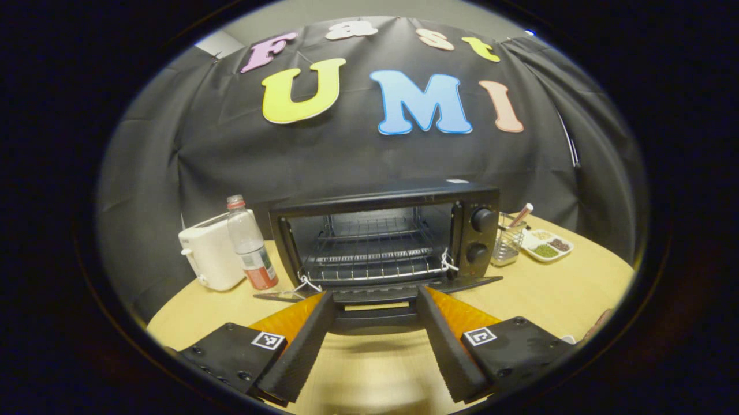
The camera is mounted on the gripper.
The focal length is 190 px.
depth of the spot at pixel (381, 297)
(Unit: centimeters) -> 15.4
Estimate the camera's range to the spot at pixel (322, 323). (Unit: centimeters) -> 10.6
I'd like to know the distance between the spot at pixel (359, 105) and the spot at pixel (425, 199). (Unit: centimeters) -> 49.9
